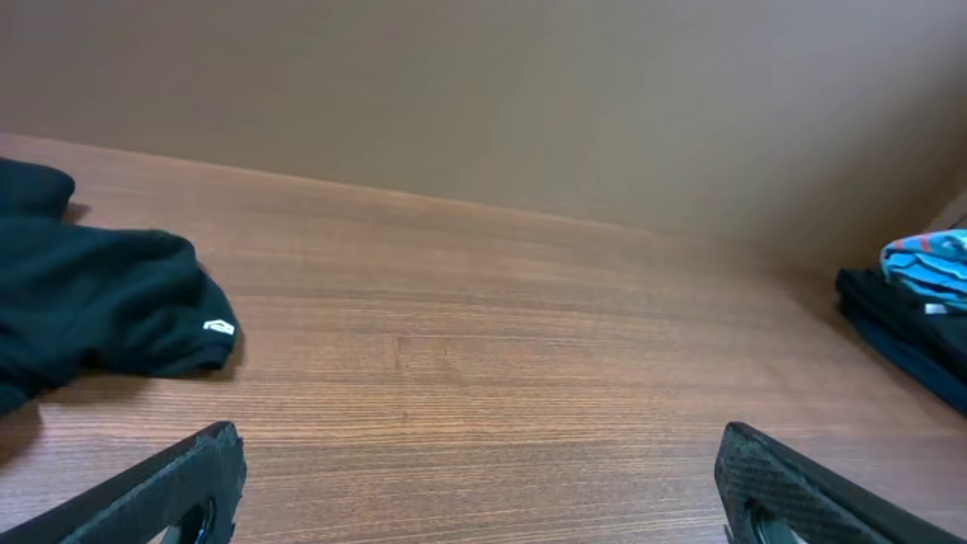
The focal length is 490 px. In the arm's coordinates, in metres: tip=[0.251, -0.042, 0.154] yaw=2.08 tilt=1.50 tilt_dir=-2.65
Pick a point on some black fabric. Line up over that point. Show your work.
Black fabric: at (112, 302)
Where the gripper would land: below the picture
Error right in the picture ≈ -0.186 m
Error up in the picture ≈ 0.167 m
Picture right, in the arm's axes = (cos(yaw), sin(yaw)) = (cos(2.08), sin(2.08)) = (-0.487, 0.873)
Picture up, in the arm's axes = (-sin(yaw), cos(yaw)) = (-0.873, -0.487)
Move = error right · picture right + error up · picture up = -0.186 · (-0.487, 0.873) + 0.167 · (-0.873, -0.487) = (-0.055, -0.244) m
Target = tip + move = (0.251, -0.042) + (-0.055, -0.244) = (0.196, -0.286) m
Length of the move = √((-0.055)² + (-0.244)²) = 0.250 m
Already lined up (within 0.02 m)? 0.250 ≥ 0.02, so no
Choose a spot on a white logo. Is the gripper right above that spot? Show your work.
White logo: at (216, 325)
Where the gripper would land: below the picture
Error right in the picture ≈ -0.137 m
Error up in the picture ≈ 0.186 m
Picture right, in the arm's axes = (cos(yaw), sin(yaw)) = (cos(2.08), sin(2.08)) = (-0.487, 0.873)
Picture up, in the arm's axes = (-sin(yaw), cos(yaw)) = (-0.873, -0.487)
Move = error right · picture right + error up · picture up = -0.137 · (-0.487, 0.873) + 0.186 · (-0.873, -0.487) = (-0.096, -0.210) m
Target = tip + move = (0.251, -0.042) + (-0.096, -0.210) = (0.155, -0.252) m
Length of the move = √((-0.096)² + (-0.210)²) = 0.231 m
Lined up (within 0.02 m)? 0.231 ≥ 0.02, so no
